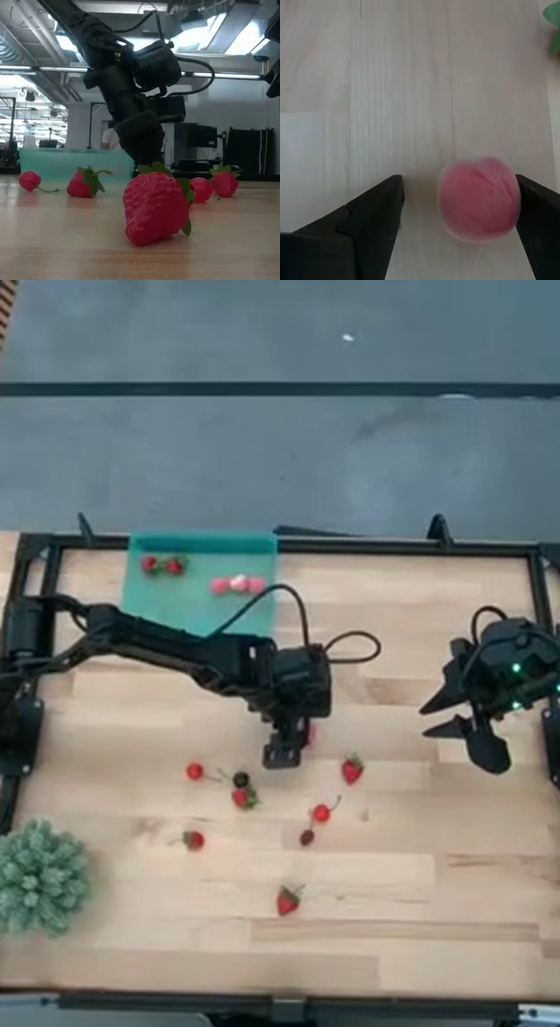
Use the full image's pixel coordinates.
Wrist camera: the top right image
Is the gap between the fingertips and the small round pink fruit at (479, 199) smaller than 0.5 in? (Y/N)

N

